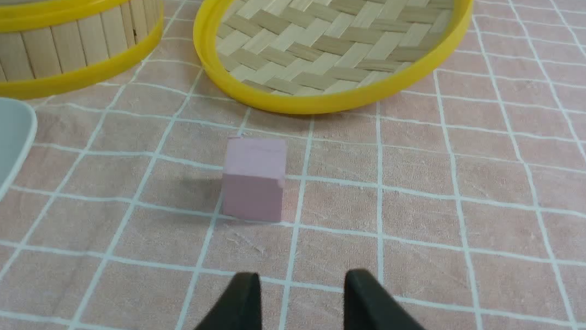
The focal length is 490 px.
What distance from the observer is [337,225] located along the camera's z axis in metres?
0.287

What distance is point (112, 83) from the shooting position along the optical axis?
1.249 ft

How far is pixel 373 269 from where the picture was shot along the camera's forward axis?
0.265 meters

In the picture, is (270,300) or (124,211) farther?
(124,211)

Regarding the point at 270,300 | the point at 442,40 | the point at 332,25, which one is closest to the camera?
the point at 270,300

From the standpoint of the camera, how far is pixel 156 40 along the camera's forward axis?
1.402 ft

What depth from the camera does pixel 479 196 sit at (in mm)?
312

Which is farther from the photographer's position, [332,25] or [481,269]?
[332,25]

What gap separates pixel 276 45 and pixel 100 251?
23.6cm

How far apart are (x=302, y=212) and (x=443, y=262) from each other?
83mm

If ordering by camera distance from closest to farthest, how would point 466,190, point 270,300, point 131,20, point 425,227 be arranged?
point 270,300
point 425,227
point 466,190
point 131,20

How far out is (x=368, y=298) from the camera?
0.098 m

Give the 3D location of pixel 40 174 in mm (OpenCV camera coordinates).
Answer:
(-156, 6, 304)

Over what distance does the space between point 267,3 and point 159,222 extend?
26.2cm

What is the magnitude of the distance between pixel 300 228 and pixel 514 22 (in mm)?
359

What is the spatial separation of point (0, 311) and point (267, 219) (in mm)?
140

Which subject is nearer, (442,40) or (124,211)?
(124,211)

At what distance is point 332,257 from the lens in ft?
0.883

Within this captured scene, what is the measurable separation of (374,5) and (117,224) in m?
0.279

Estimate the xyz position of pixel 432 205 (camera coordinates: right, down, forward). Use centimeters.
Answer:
(8.5, 2.5, 30.4)

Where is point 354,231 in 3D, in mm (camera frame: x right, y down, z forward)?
(35, 38, 284)

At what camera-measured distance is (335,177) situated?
31.6 cm

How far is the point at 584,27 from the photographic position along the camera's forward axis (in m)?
0.508
